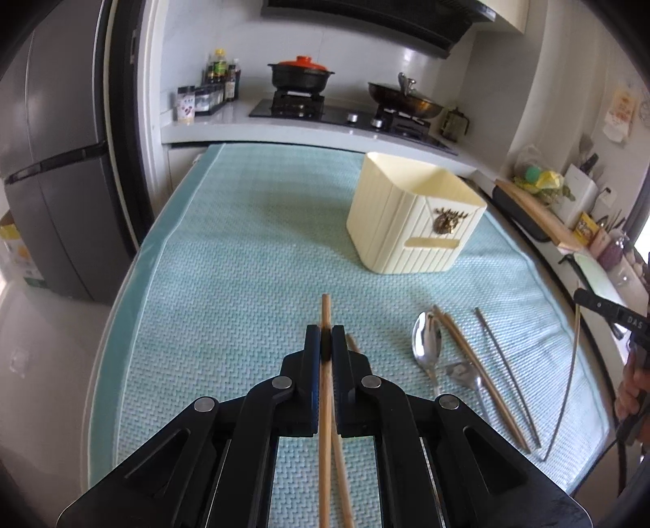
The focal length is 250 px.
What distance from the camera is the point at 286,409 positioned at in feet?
0.222

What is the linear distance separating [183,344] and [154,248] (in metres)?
0.152

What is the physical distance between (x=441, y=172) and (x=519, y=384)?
346 mm

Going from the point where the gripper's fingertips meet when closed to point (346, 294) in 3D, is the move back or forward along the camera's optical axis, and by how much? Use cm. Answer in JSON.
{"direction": "forward", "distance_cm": 17.0}

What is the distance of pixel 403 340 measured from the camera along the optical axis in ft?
0.871

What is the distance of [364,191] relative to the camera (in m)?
0.325

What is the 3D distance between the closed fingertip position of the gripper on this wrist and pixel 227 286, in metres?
0.183

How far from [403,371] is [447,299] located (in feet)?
0.454

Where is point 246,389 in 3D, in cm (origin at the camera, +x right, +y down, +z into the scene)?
(-6.8, 10.7, 19.8)

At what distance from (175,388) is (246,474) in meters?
0.195

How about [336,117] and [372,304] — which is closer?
[372,304]

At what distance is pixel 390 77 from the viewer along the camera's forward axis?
0.934 m

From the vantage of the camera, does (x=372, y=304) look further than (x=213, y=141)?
No

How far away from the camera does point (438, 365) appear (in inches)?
9.70

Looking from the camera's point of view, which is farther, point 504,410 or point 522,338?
point 522,338

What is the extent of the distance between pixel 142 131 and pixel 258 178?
0.383m

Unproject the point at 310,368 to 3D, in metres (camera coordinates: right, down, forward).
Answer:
(-0.005, 0.036, 0.084)

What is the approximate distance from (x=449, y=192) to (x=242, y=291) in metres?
0.335

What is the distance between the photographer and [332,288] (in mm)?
302

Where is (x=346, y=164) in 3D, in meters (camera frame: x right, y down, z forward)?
(0.058, -0.260, 0.585)

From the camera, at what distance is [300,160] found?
558 millimetres

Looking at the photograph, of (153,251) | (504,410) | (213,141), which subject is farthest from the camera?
(213,141)

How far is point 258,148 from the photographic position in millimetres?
582

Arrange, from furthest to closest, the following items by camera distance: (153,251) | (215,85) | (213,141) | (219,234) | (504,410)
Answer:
1. (215,85)
2. (213,141)
3. (219,234)
4. (153,251)
5. (504,410)

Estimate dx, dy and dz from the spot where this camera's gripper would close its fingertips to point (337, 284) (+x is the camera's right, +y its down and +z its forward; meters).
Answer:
(0.018, -0.016, 0.178)

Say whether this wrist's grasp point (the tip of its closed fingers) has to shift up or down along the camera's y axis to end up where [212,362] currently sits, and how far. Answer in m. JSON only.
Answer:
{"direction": "down", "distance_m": 0.053}

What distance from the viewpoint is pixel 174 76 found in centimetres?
48.9
